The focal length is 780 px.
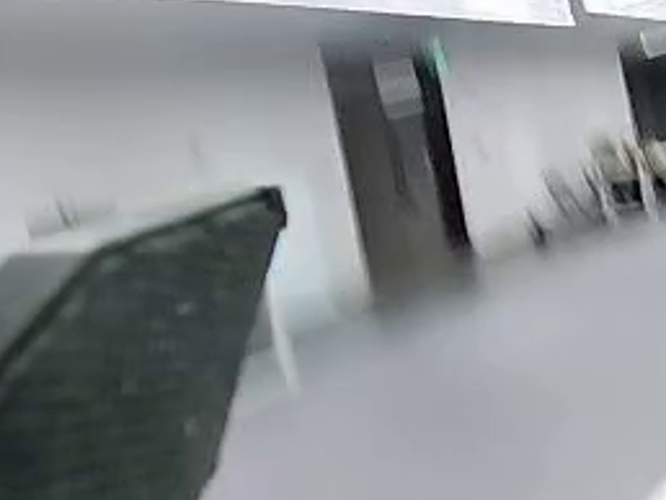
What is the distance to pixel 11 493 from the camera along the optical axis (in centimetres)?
6.3

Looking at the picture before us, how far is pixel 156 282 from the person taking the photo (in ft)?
0.251

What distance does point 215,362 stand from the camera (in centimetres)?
8.6

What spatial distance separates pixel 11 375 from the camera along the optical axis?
63 millimetres

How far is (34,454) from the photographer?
0.065 m

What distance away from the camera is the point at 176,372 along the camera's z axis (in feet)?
0.261

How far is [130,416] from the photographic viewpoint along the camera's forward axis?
7.4cm
